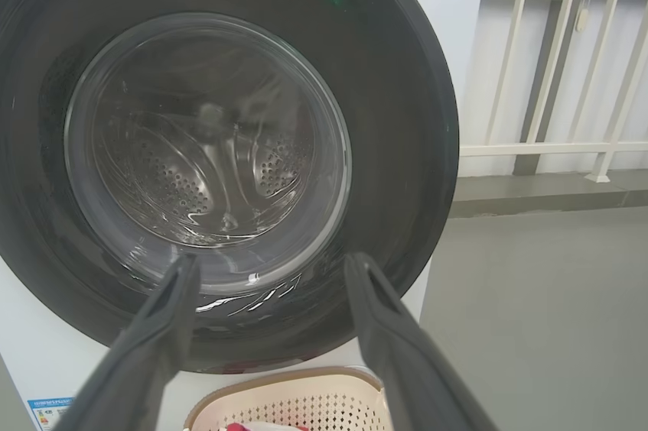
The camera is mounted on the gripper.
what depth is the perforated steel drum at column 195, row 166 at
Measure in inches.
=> 18.3
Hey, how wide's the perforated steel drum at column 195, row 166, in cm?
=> 32.1
